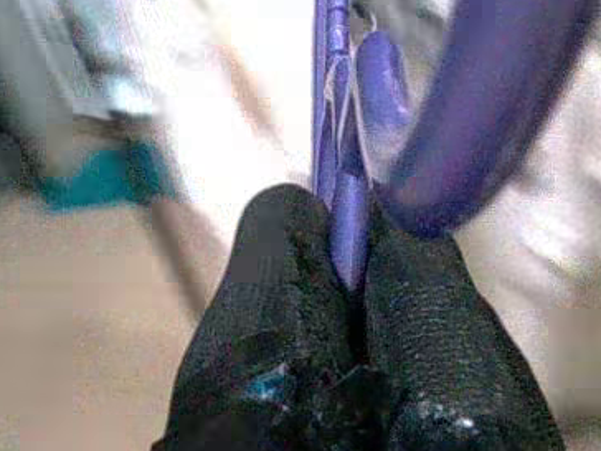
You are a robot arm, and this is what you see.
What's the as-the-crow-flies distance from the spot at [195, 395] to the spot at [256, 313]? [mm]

10mm

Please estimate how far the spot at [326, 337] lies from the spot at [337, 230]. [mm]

16mm

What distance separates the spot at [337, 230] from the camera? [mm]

78mm

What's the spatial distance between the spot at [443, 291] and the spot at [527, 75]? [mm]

23mm

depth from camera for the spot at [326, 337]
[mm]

66mm

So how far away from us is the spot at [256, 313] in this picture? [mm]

65mm

